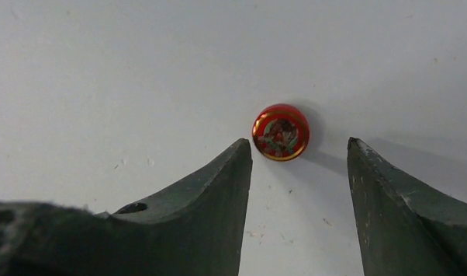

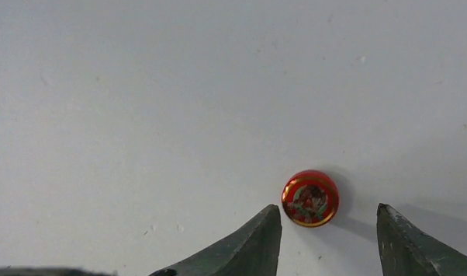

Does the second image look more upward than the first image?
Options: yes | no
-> yes
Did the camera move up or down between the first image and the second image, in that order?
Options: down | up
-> up
